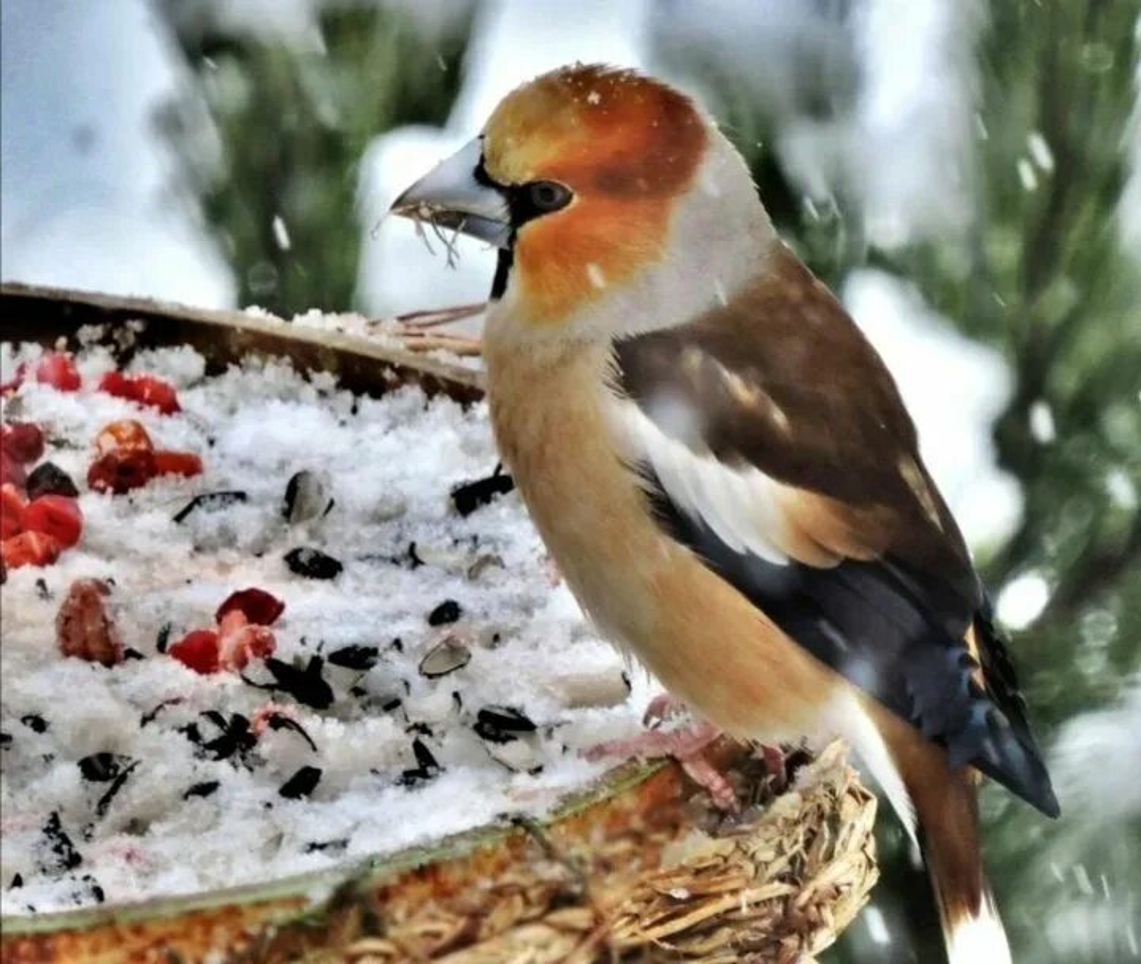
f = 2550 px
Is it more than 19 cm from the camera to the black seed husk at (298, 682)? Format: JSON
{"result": true}

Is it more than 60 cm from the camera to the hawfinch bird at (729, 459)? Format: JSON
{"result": false}

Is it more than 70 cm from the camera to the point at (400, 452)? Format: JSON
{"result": false}

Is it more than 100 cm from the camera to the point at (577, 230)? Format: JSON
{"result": false}

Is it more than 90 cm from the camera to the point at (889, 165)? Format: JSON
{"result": false}

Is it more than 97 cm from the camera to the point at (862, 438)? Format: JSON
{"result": false}

